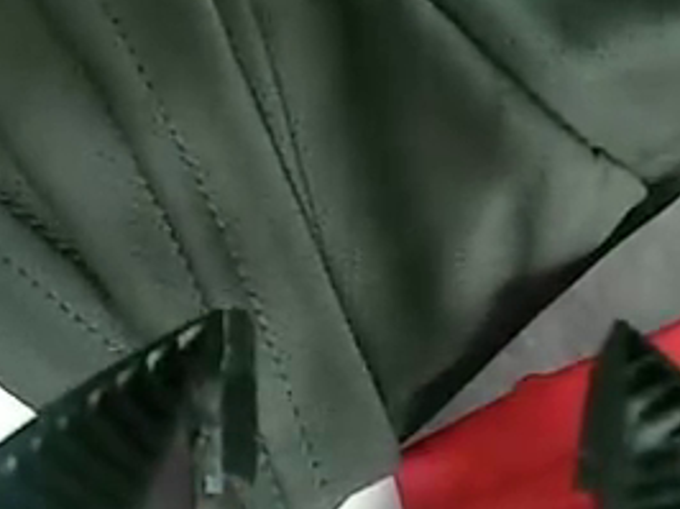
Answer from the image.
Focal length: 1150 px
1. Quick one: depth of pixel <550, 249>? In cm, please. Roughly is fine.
17 cm.
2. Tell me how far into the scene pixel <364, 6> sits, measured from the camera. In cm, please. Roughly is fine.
16 cm.
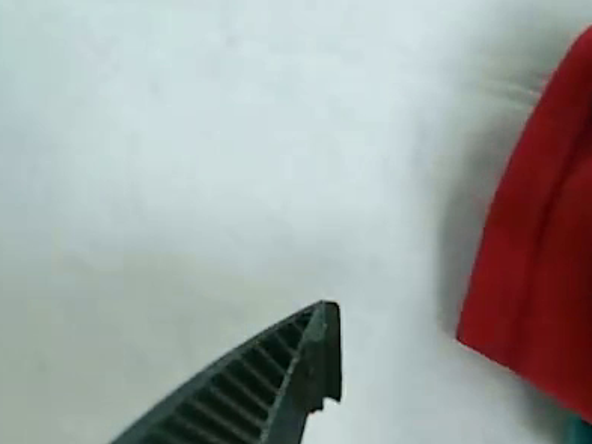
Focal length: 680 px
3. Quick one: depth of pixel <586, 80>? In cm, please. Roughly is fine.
18 cm.
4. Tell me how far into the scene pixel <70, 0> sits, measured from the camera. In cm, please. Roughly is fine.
23 cm.
